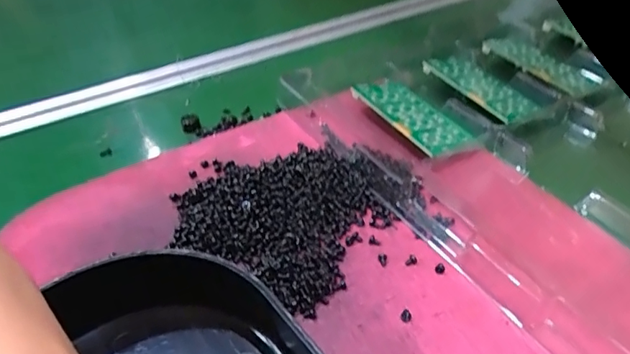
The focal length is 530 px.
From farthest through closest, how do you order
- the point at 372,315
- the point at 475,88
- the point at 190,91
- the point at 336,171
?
the point at 190,91
the point at 475,88
the point at 336,171
the point at 372,315

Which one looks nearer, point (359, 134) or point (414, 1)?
point (359, 134)

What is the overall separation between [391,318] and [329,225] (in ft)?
0.222

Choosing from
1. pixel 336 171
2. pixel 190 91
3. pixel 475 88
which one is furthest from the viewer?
pixel 190 91

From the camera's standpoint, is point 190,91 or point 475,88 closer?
point 475,88

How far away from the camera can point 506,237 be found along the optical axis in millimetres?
292

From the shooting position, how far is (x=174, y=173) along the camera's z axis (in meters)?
0.353

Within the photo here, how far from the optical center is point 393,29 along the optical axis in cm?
53.5

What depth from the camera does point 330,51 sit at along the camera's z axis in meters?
0.500

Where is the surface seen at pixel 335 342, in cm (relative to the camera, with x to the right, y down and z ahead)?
(1.0, 7.9, 25.1)

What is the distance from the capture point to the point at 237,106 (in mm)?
452

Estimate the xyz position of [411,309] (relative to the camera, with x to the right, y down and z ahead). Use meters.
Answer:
(0.048, 0.065, 0.263)

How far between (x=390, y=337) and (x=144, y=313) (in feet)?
0.398

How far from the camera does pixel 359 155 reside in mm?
344

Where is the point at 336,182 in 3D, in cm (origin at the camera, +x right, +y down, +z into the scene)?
(1.3, 0.3, 32.2)

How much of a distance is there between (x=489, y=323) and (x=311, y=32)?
372 mm

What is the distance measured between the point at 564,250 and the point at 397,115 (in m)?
0.138

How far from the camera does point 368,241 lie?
0.978 ft

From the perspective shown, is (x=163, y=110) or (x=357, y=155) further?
(x=163, y=110)

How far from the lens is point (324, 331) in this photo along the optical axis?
0.258m

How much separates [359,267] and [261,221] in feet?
0.206

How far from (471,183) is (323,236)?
9.9 centimetres

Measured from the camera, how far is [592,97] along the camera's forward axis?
1.275 feet
